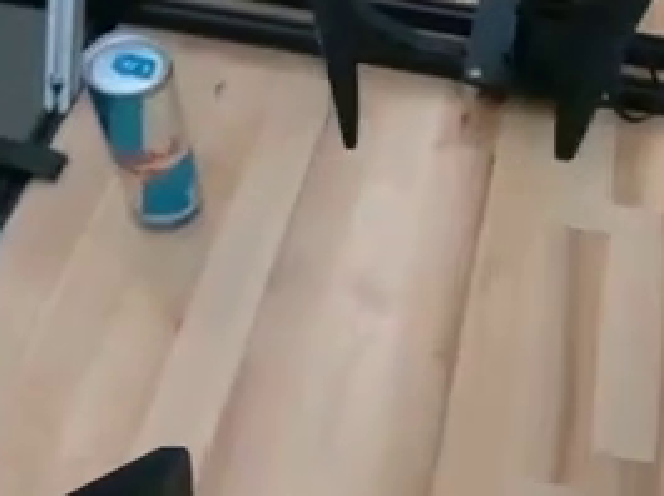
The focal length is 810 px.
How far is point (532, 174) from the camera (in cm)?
62.7
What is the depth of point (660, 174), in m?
0.633
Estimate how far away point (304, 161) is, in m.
0.625
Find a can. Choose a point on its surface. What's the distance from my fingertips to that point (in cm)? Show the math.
Where the fingertips would meet: at (480, 473), depth ~ 10.9 cm
Can: at (126, 58), depth ~ 48.5 cm
Ahead = object depth - fingertip depth = 48.5 - 10.9 = 37.6 cm
Right of the fingertips ~ -17.5 cm
Down from the fingertips ~ -18.4 cm
Total distance = sqrt(ahead**2 + right**2 + down**2) = sqrt(37.6**2 + (-17.5)**2 + (-18.4)**2) = 45.4 cm
